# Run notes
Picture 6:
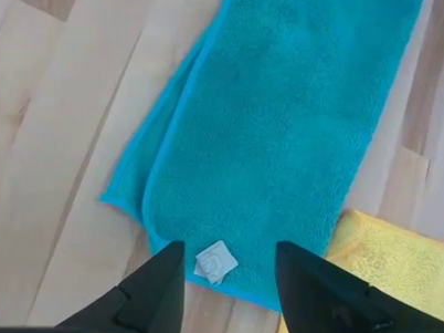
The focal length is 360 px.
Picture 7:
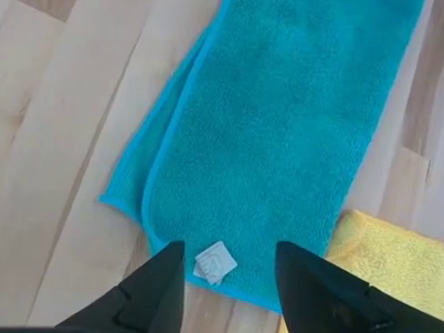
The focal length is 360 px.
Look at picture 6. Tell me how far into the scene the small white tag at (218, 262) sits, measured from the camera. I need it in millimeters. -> approx. 234 mm
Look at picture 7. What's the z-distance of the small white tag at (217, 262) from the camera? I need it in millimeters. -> approx. 233 mm
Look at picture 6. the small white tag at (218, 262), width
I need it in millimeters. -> approx. 26 mm
